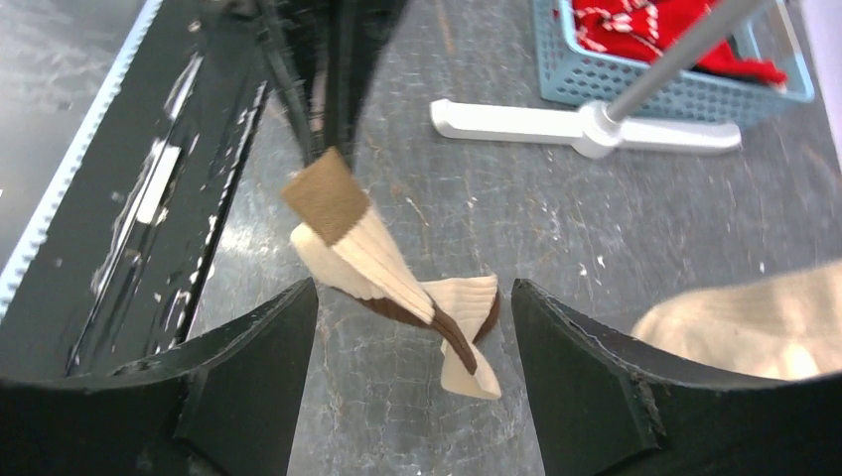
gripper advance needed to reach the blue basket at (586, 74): 13 in
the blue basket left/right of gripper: Right
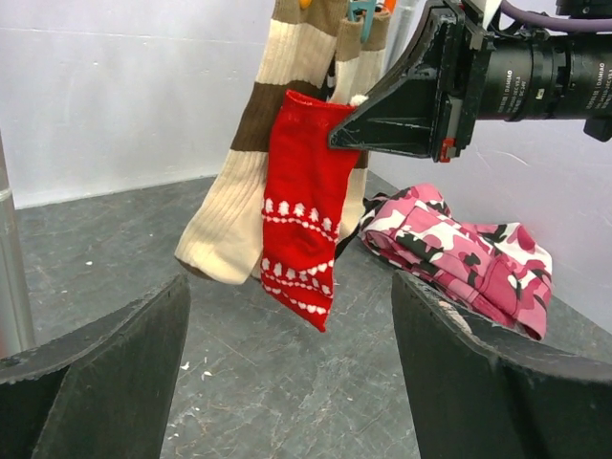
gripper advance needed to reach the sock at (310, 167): 7 in
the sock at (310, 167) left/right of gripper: Right
